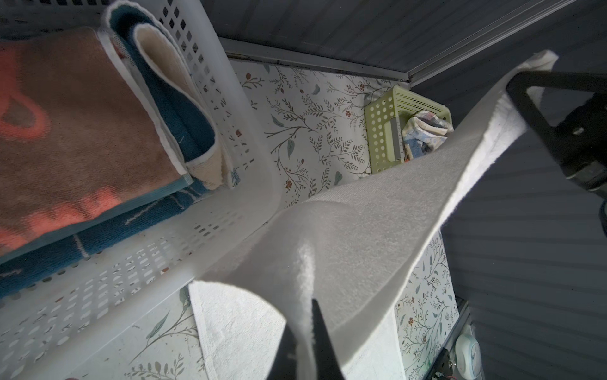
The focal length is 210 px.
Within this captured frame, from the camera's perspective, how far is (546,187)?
0.527m

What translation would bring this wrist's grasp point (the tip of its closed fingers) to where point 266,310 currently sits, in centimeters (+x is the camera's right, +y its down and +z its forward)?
(-5.3, 11.3, 21.6)

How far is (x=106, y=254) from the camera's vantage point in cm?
21.1

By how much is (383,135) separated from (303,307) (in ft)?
1.429

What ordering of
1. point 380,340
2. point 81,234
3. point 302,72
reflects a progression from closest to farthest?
point 81,234 < point 302,72 < point 380,340

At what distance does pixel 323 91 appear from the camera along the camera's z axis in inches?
16.97

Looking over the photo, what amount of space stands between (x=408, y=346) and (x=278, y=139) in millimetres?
530

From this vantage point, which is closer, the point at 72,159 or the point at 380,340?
the point at 72,159

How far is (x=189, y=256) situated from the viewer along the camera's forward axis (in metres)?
0.178

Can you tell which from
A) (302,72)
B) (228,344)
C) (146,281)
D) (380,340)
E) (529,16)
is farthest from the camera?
(529,16)

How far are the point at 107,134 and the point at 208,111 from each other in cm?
8.6

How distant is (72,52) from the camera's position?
154 mm

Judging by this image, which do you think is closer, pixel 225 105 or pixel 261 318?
pixel 225 105

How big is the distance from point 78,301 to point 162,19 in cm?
24.5

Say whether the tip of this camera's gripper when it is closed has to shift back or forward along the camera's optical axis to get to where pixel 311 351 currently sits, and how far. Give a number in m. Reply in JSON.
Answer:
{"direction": "back", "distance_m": 0.028}

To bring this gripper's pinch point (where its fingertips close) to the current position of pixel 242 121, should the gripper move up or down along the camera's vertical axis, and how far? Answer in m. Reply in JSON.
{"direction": "up", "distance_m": 0.115}

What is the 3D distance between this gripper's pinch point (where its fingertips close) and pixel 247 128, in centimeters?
17.1

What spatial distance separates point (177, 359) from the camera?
24.3cm

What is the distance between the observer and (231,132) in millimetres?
222

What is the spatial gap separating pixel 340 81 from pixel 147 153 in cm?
39.6

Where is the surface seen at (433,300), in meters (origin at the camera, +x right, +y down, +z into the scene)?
(0.361, 0.286, 0.590)

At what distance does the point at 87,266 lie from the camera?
0.669 feet

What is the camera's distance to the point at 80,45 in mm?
154

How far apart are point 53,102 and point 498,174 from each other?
0.852m

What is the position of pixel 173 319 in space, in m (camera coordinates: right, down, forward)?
(-0.150, 0.139, 0.245)

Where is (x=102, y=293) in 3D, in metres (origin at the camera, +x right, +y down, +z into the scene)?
(-0.161, 0.077, 0.171)

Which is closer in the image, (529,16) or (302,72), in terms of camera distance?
(302,72)
